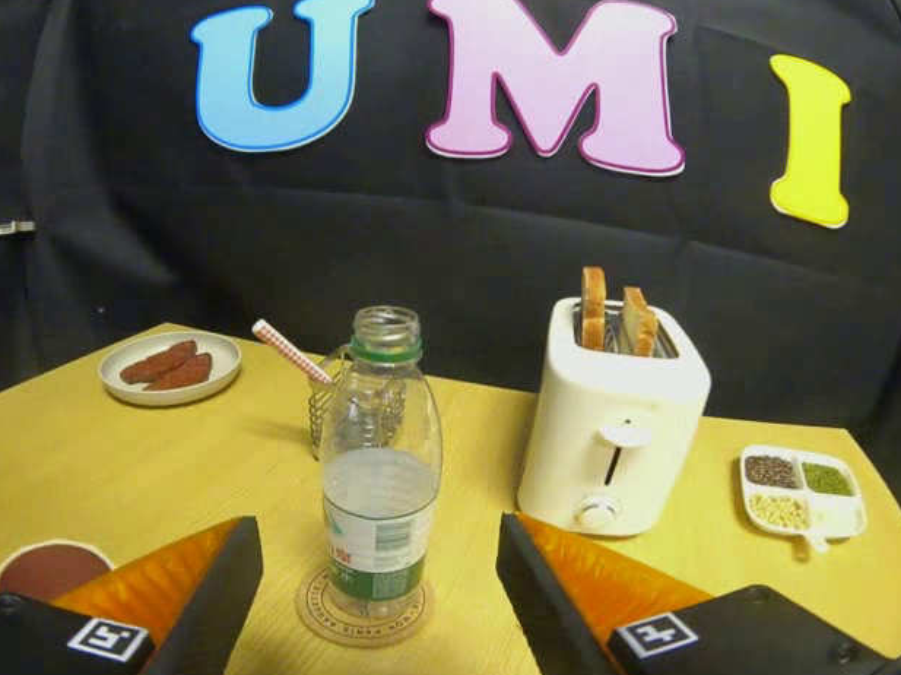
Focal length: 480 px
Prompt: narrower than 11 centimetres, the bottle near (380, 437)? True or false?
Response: true

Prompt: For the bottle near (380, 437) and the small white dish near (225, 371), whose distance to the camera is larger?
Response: the small white dish

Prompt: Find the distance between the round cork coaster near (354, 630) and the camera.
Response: 23.1 centimetres

